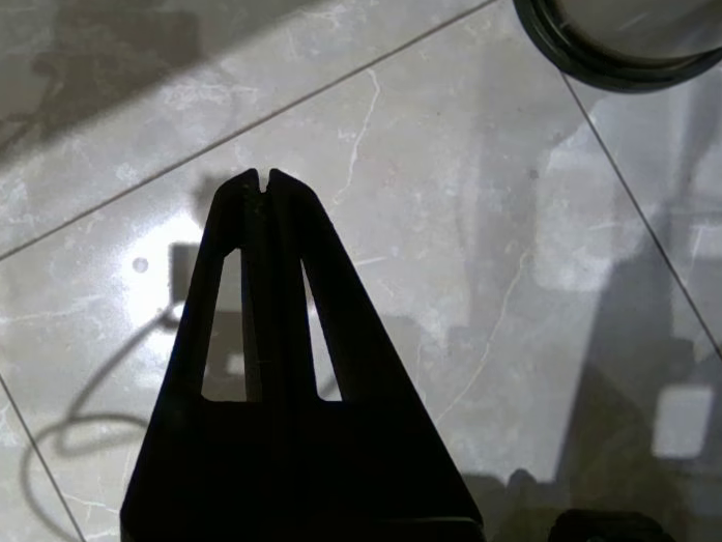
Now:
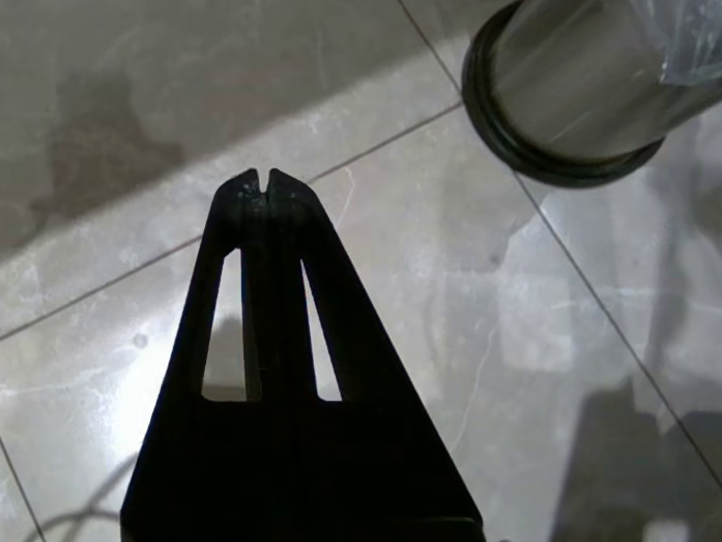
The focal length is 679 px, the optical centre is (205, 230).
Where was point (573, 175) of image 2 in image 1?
[629, 78]
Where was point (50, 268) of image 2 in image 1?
[40, 187]
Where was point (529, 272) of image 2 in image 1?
[571, 188]
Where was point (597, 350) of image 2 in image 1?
[637, 273]
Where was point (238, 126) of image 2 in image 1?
[248, 21]
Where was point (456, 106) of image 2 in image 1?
out of view
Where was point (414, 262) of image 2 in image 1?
[443, 178]
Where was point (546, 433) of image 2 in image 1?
[574, 362]
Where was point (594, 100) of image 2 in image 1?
out of view
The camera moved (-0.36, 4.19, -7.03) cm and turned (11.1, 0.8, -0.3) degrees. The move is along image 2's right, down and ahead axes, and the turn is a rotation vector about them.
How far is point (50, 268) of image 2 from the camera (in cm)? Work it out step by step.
Same point in image 1: (40, 187)
Lens distortion: small
With the camera's turn undone = (40, 187) rotated by (-11.1, -0.8, 0.3) degrees = (29, 318)
Disparity in y = 318 - 268 = 50 px
Pixels from centre = 318 - 230 = 88 px
Depth = (focal length * move down - pixels from centre * move ahead) / disparity = (679 * 4.19 - 88 * (-7.03)) / 50 = (2845.01 - (-618.64)) / 50 = 3463.65 / 50 = 69.3 cm
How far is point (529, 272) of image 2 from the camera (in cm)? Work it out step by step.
Same point in image 1: (571, 188)
Lens distortion: small
With the camera's turn undone = (571, 188) rotated by (-11.1, -0.8, 0.3) degrees = (561, 322)
Disparity in y = 322 - 272 = 50 px
Pixels from centre = 322 - 230 = 92 px
Depth = (focal length * move down - pixels from centre * move ahead) / disparity = (679 * 4.19 - 92 * (-7.03)) / 50 = (2845.01 - (-646.76)) / 50 = 3491.77 / 50 = 69.8 cm
